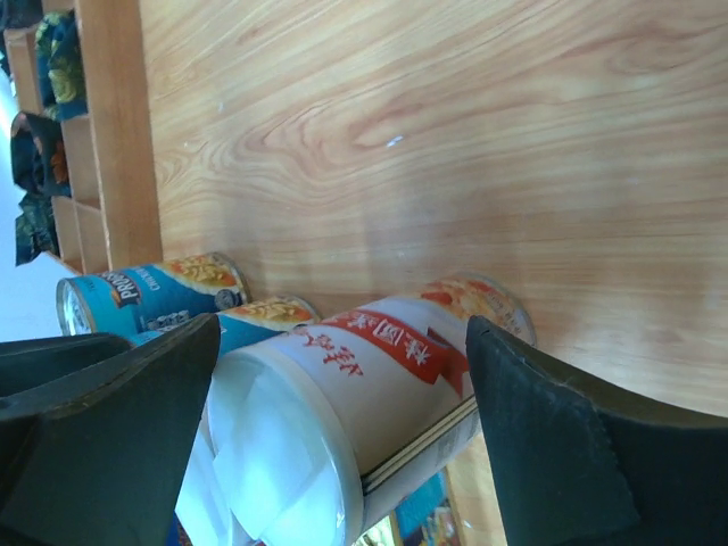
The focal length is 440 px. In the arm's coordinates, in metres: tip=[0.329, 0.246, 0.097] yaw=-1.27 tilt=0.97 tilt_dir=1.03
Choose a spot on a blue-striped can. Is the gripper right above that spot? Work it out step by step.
Blue-striped can: pixel (132, 300)
Spot straight below the gripper: (341, 328)
Gap right in the image ≈ -0.193 m
Gap up in the image ≈ -0.029 m, ignoring height (the point only appears above the landing spot because of the viewpoint)
Image right, in the arm's axes = (cos(yaw), sin(yaw)) = (cos(-1.27), sin(-1.27)) = (0.296, -0.955)
Image up, in the arm's axes = (-sin(yaw), cos(yaw)) = (0.955, 0.296)
Move = gap right × image right + gap up × image up = -0.193 × (0.296, -0.955) + (-0.029) × (0.955, 0.296) = (-0.085, 0.176) m
Goal = tip + move = (0.329, 0.246) + (-0.085, 0.176) = (0.244, 0.422) m
Distance to move = √((-0.085)² + 0.176²) = 0.195 m
Lined up (within 0.02 m)? 0.195 ≥ 0.02, so no
